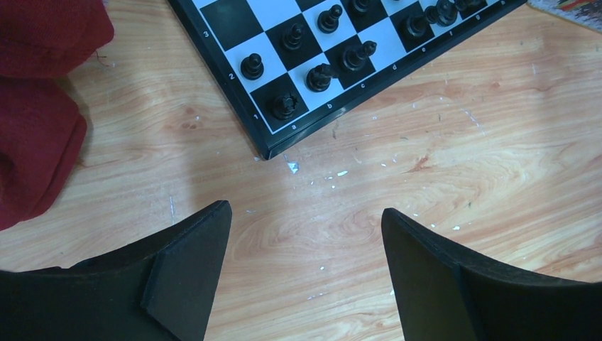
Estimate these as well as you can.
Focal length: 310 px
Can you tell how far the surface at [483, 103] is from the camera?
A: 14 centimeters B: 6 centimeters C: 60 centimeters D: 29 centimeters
D
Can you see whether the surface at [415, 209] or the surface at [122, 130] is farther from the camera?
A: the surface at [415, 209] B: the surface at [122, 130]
A
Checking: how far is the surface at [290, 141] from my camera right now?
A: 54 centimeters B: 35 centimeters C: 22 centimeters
C
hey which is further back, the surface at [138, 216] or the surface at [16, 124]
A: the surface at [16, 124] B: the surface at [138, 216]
B
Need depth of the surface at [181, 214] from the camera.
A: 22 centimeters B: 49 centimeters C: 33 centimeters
A
